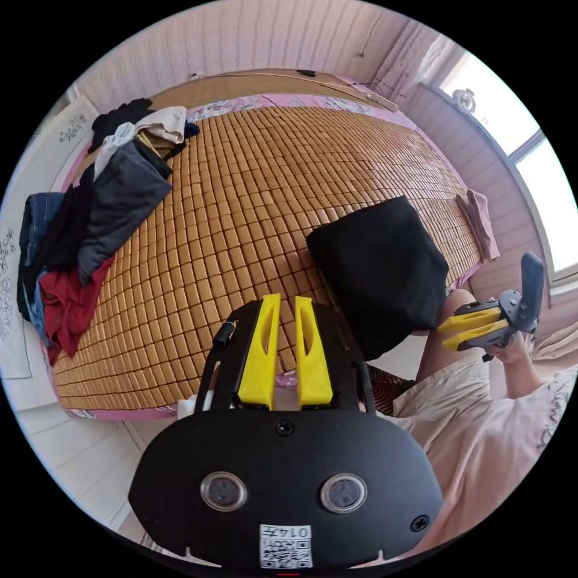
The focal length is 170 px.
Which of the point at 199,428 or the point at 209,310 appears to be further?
the point at 209,310

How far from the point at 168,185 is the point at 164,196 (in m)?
0.030

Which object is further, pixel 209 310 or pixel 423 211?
pixel 423 211

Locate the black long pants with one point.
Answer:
[379, 270]

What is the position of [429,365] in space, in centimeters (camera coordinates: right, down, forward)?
(38.1, 19.1, 34.8)

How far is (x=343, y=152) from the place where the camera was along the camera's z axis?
43.4 cm

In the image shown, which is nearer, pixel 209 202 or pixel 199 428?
pixel 199 428

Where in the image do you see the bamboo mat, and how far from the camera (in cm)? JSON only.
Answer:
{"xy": [241, 198], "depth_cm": 35.5}

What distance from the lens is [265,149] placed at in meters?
0.393

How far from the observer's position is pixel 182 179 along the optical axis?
339 millimetres

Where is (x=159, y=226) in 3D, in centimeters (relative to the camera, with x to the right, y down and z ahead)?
(-31.8, -16.6, 31.7)

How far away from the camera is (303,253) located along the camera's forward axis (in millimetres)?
349

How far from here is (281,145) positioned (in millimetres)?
402

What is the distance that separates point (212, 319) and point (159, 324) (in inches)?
4.99

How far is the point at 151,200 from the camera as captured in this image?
11.70 inches

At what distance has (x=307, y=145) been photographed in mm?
418

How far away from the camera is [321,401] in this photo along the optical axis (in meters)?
0.060

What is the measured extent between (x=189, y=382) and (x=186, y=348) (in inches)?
2.73

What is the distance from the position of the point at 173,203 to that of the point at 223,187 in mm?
135

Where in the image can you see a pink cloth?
(482, 223)
